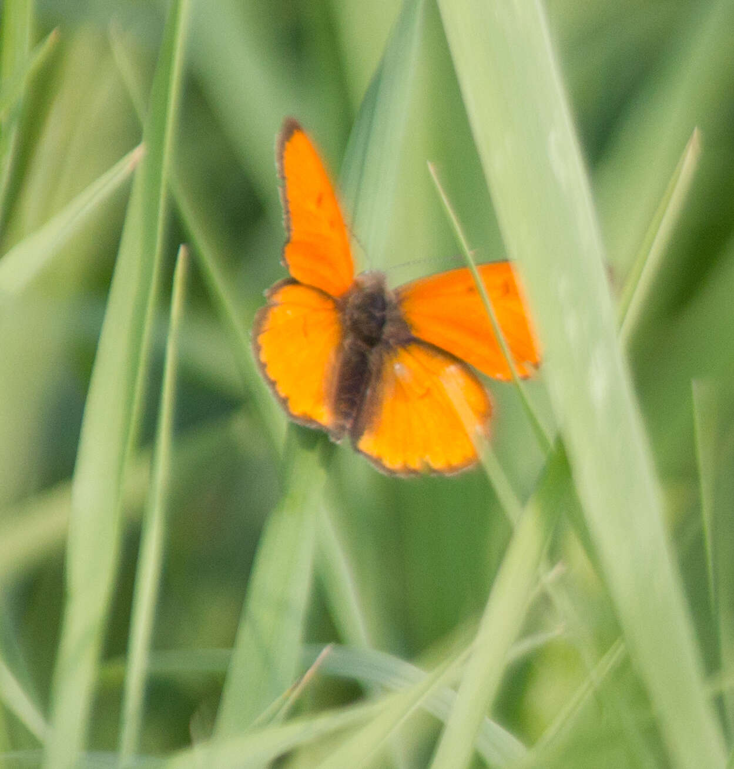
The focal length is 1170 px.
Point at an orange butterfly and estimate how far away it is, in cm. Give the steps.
Pixel: (378, 338)
Opposite edges: (277, 147), (477, 457)
Size in the image = √((477 − 277)² + (457 − 147)²) = 369 px
Real size ≈ 3.9 cm
Distance = focal length × real size / size in the image = 1170 × 3.9 / 369 = 12.4 cm
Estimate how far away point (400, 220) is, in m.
0.12
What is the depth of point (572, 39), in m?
0.13
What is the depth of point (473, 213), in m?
0.12
